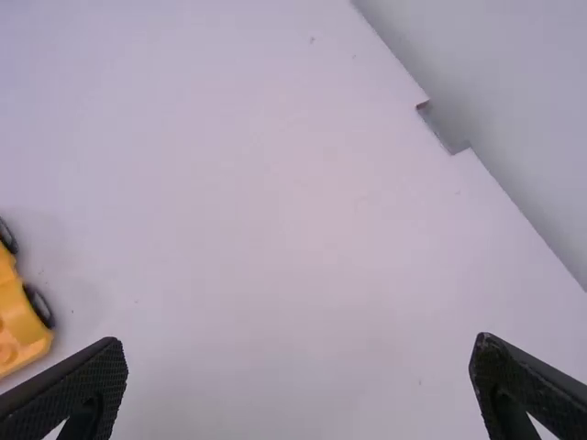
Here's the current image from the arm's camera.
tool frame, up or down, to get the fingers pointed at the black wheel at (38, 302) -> down
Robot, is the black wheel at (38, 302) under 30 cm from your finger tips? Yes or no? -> yes
